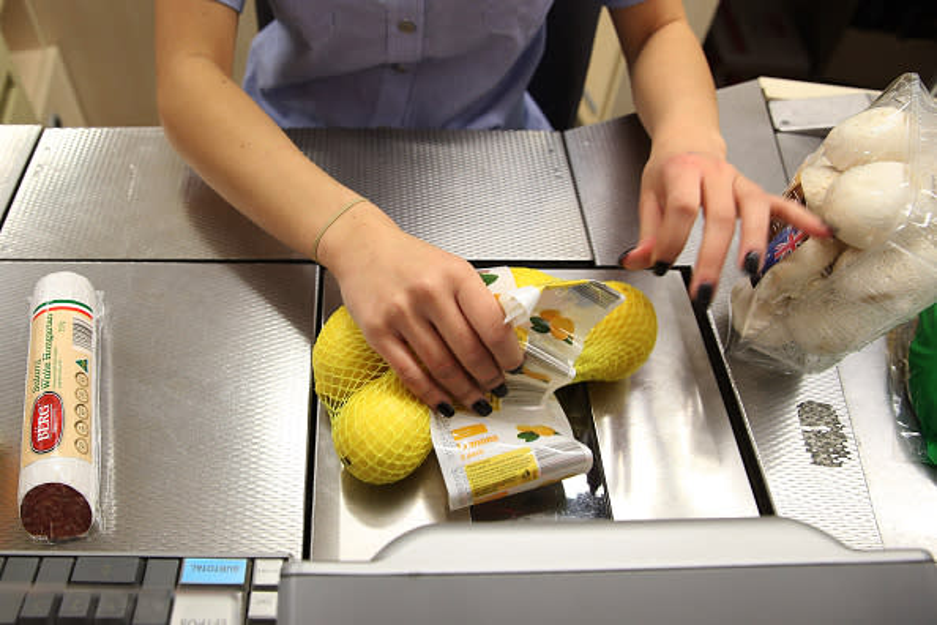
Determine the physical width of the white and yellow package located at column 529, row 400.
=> 0.116 m
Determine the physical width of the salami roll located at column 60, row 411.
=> 0.051 m
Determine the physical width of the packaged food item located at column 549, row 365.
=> 0.160 m
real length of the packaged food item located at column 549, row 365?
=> 0.250 m
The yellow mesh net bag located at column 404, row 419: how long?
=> 0.259 m
